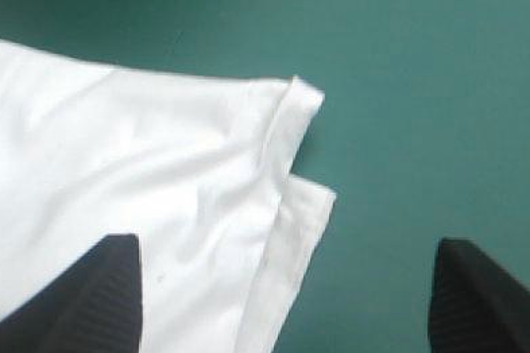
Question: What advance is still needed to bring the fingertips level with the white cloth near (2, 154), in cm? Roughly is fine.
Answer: 18

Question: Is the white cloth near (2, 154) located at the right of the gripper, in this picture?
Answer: no

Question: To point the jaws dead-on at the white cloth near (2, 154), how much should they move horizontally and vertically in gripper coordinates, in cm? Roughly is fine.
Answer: left: 13, down: 6

